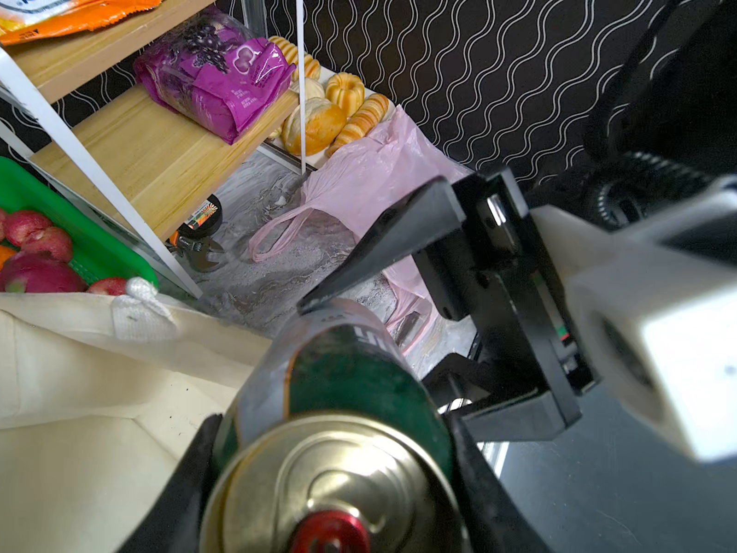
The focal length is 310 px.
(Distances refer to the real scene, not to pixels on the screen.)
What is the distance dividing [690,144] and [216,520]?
0.612ft

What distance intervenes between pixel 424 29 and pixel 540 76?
210mm

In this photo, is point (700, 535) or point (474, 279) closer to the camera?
point (474, 279)

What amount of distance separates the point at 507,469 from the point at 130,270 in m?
0.562

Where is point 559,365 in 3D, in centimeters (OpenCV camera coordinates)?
(7.8, 3.4, 14.1)

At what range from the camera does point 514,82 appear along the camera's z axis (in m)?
0.544

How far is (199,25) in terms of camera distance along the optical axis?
1.130 ft

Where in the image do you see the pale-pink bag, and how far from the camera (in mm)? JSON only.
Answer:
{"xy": [370, 176], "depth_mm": 532}

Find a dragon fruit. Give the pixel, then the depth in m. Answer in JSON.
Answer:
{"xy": [35, 273], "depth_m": 0.338}

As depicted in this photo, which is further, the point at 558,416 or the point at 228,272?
the point at 228,272

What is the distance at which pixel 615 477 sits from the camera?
478 mm

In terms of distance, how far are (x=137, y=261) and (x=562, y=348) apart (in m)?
0.436

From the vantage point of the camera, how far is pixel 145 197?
12.95 inches

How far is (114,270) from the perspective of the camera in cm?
41.0

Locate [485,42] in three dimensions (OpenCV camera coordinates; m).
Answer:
(0.191, -0.364, 0.519)

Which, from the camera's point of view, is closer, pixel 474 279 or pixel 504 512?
pixel 504 512

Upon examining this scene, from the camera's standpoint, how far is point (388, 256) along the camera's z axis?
0.130m

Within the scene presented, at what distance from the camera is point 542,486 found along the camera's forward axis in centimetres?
45.4

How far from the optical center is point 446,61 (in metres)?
0.570
